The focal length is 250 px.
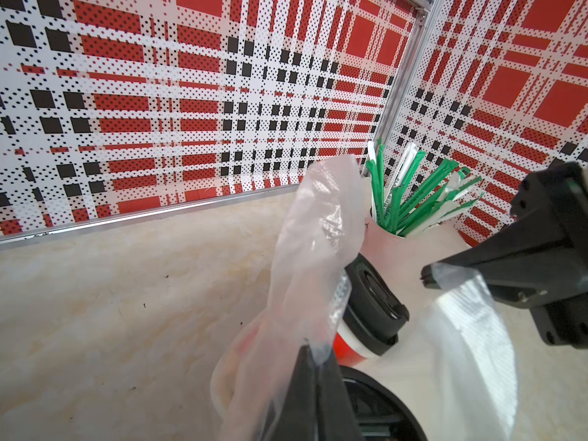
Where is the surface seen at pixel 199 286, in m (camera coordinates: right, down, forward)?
(-0.135, 0.090, 0.374)

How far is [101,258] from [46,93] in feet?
0.709

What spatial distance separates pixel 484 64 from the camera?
21.43 inches

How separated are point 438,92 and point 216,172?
2.007 feet

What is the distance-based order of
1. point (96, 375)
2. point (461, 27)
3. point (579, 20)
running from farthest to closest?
1. point (461, 27)
2. point (579, 20)
3. point (96, 375)

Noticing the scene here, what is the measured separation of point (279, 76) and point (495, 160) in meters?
0.546

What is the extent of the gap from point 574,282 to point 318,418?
153 mm

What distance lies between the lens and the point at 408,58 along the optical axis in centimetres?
66.3

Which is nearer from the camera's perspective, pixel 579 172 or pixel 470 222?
pixel 579 172

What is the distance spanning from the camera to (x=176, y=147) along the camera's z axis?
0.491m

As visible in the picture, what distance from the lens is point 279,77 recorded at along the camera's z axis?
520mm

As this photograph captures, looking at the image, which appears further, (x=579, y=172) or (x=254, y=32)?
(x=254, y=32)

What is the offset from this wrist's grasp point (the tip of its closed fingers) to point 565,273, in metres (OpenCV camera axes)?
(0.139, -0.023, 0.026)

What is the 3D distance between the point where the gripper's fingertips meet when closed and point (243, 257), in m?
0.352

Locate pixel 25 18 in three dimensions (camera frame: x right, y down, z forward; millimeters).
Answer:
(-305, -216, 309)

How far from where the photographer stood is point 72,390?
26.1 centimetres

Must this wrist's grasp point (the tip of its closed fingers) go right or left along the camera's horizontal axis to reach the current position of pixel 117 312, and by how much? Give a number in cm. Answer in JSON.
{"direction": "left", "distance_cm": 22.5}

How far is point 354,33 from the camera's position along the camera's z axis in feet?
1.805

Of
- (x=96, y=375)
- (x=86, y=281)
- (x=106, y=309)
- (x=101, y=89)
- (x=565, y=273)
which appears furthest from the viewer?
(x=101, y=89)

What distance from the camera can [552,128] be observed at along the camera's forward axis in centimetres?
47.5

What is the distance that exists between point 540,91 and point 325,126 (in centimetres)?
47.3

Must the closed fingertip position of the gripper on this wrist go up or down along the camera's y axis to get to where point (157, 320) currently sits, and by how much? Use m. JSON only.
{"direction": "down", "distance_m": 0.067}

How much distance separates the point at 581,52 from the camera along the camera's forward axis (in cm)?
42.2

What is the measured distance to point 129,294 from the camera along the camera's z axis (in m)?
0.347

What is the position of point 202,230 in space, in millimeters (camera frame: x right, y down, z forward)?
(-163, 17, 465)

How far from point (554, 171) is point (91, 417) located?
1.370 feet

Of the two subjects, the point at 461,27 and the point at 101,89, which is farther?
the point at 461,27
